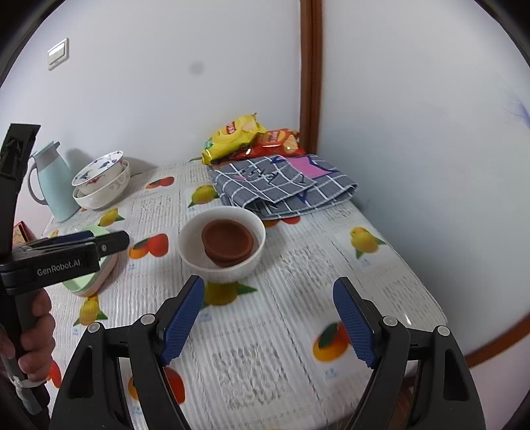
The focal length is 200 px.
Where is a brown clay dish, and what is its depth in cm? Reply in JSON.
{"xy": [227, 240], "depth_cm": 27.8}
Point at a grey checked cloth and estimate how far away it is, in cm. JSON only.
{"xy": [275, 187], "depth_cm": 39.6}
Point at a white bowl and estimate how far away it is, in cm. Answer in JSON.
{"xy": [194, 256], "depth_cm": 27.3}
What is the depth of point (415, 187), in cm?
35.0
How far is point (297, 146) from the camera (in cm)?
48.8
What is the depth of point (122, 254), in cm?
30.7
